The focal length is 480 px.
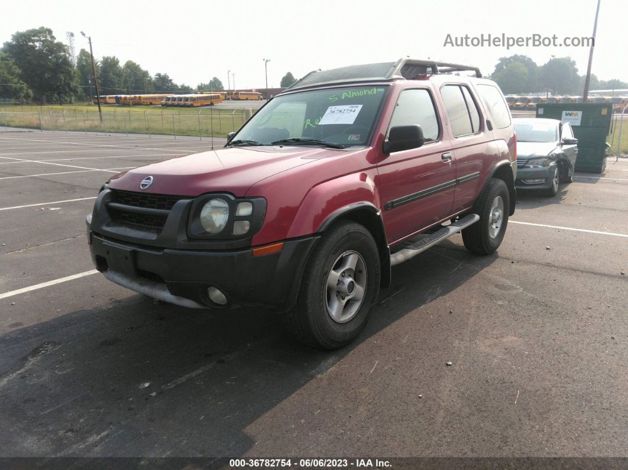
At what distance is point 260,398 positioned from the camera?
2.92 meters

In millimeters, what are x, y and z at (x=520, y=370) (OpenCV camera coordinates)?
(1379, 904, 3205)

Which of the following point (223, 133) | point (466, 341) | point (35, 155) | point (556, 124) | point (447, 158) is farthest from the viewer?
point (223, 133)

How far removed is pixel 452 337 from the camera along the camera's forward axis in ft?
12.1

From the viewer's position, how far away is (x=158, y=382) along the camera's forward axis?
3.11m

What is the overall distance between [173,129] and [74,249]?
32755 mm

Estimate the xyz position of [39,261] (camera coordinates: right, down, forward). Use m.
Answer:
(-3.19, 0.31, 5.58)

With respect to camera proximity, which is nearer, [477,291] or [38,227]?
[477,291]

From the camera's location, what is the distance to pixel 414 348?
352 centimetres

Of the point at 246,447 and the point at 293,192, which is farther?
the point at 293,192

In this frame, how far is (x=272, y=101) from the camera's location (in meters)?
4.91

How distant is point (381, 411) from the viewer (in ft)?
9.13

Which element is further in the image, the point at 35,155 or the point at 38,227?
the point at 35,155

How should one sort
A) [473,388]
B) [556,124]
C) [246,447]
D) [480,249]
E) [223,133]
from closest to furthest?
[246,447] → [473,388] → [480,249] → [556,124] → [223,133]

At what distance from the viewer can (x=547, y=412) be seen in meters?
2.74

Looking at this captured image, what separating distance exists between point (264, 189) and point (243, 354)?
1.29m

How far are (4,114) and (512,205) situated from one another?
176 feet

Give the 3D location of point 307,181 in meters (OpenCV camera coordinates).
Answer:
(-0.04, -0.35, 3.12)

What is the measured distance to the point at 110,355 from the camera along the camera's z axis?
3447mm

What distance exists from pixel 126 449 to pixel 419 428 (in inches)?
61.2

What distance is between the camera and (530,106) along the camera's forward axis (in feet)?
230

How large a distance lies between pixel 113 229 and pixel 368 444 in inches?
85.9

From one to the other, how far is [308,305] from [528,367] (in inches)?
61.0
